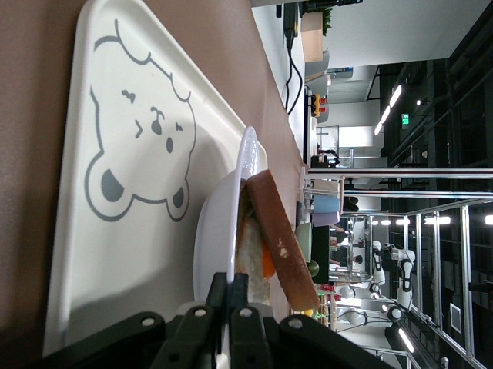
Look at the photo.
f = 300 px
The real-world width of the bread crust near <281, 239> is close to 2 cm.
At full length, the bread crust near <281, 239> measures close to 9 cm.
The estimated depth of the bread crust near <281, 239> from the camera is 17 cm.
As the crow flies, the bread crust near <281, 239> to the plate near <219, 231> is 4 cm.
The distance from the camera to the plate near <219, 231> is 16 cm.
